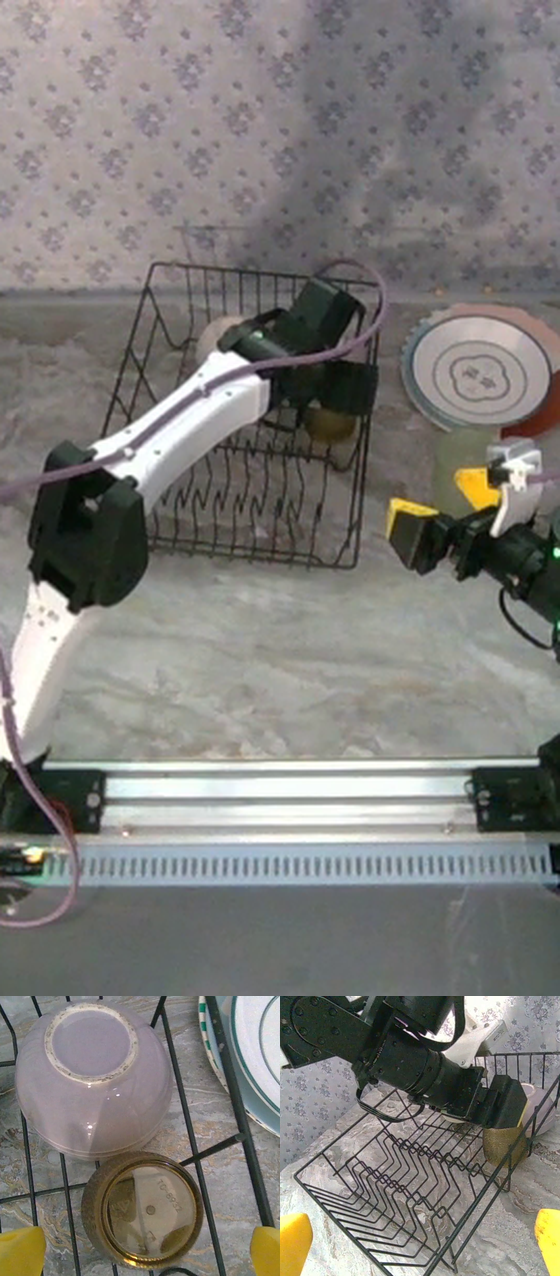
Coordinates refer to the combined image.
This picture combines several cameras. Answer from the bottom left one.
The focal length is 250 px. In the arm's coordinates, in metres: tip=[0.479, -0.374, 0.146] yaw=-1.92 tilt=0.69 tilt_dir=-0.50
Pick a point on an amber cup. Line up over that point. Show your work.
Amber cup: pixel (142, 1210)
Going straight down, the gripper lands at: (143, 1235)
Error right in the image ~ -0.001 m
Error up in the image ~ 0.011 m
Image right, in the arm's axes = (cos(yaw), sin(yaw)) = (cos(-1.92), sin(-1.92)) = (-0.342, -0.940)
Image up, in the arm's axes = (-sin(yaw), cos(yaw)) = (0.940, -0.342)
Move = error right * image right + error up * image up = -0.001 * (-0.342, -0.940) + 0.011 * (0.940, -0.342) = (0.011, -0.003) m
Goal = tip + move = (0.479, -0.374) + (0.011, -0.003) = (0.490, -0.377) m
Length of the move = sqrt(0.011**2 + (-0.003)**2) = 0.011 m
Lined up before the move (within 0.02 m)? 0.011 < 0.02, so yes
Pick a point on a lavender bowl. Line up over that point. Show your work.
Lavender bowl: pixel (94, 1074)
Going straight down, the gripper lands at: (143, 1235)
Error right in the image ~ -0.026 m
Error up in the image ~ 0.082 m
Image right, in the arm's axes = (cos(yaw), sin(yaw)) = (cos(-1.92), sin(-1.92)) = (-0.342, -0.940)
Image up, in the arm's axes = (-sin(yaw), cos(yaw)) = (0.940, -0.342)
Move = error right * image right + error up * image up = -0.026 * (-0.342, -0.940) + 0.082 * (0.940, -0.342) = (0.086, -0.004) m
Goal = tip + move = (0.479, -0.374) + (0.086, -0.004) = (0.565, -0.378) m
Length of the move = sqrt(0.086**2 + (-0.004)**2) = 0.086 m
Lined up before the move (within 0.02 m)? 0.086 >= 0.02, so no
